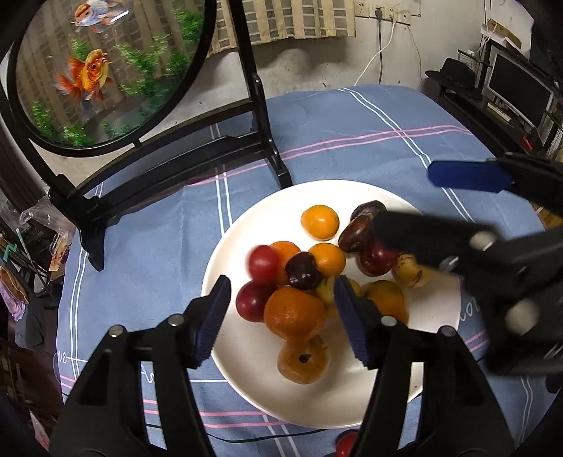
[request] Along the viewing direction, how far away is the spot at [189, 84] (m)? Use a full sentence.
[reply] The distance between the lens and the spot at [189, 84] is 0.197 m.
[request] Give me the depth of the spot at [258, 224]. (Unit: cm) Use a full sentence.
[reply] From where the picture was taken, the spot at [258, 224] is about 23.6 cm away.
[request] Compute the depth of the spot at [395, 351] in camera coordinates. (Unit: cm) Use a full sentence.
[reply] Relative to the camera, the spot at [395, 351] sits at a depth of 5.7 cm.
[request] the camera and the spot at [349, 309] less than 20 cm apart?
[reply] Yes
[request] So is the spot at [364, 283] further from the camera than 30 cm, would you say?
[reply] No
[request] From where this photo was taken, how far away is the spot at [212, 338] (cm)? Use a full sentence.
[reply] The range from the camera to the spot at [212, 338] is 8.1 cm.
